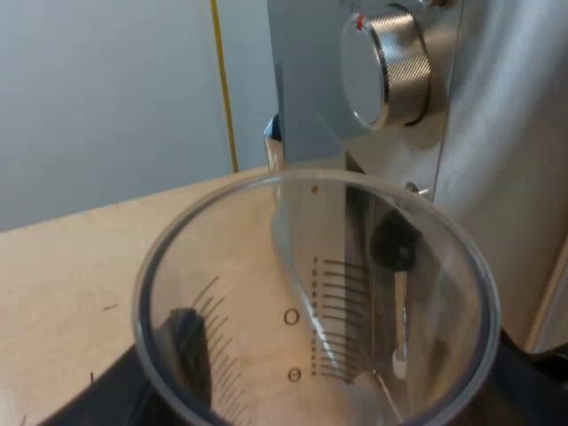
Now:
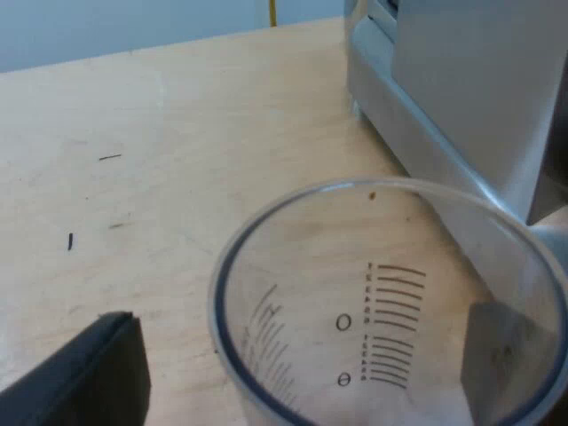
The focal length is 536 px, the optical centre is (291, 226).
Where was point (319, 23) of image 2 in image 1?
[255, 174]
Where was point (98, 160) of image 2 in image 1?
[103, 309]
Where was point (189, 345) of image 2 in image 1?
out of view
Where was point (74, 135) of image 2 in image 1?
[84, 287]
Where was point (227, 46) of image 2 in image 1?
[188, 198]
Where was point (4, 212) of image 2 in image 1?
[44, 356]
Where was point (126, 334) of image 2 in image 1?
on the gripper
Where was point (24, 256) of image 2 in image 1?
[63, 390]
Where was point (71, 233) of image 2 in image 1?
[92, 373]
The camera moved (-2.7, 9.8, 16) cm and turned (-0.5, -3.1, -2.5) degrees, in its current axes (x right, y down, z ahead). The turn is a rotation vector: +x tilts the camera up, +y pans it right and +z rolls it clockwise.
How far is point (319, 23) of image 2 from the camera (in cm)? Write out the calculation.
Match in image 1: (255, 174)
Lens distortion: small
Without the rotation = (255, 174) rotated by (0.5, 3.1, 2.5) degrees = (286, 168)
Parallax in y = 168 − 23 = 145 px
Pixels from centre = 168 − 226 = -58 px
Depth = (focal length × move down − pixels from centre × move ahead) / parallax = (536 × 9.8 − (-58) × 16) / 145 = (5252.8 − (-928)) / 145 = 6180.8 / 145 = 42.6 cm
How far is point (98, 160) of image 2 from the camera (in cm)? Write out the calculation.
Match in image 1: (103, 309)
Lens distortion: small
Without the rotation = (103, 309) rotated by (0.5, 3.1, 2.5) degrees = (132, 295)
Parallax in y = 295 − 160 = 135 px
Pixels from centre = 295 − 226 = 69 px
Depth = (focal length × move down − pixels from centre × move ahead) / parallax = (536 × 9.8 − 69 × 16) / 135 = (5252.8 − 1104) / 135 = 4148.8 / 135 = 30.7 cm
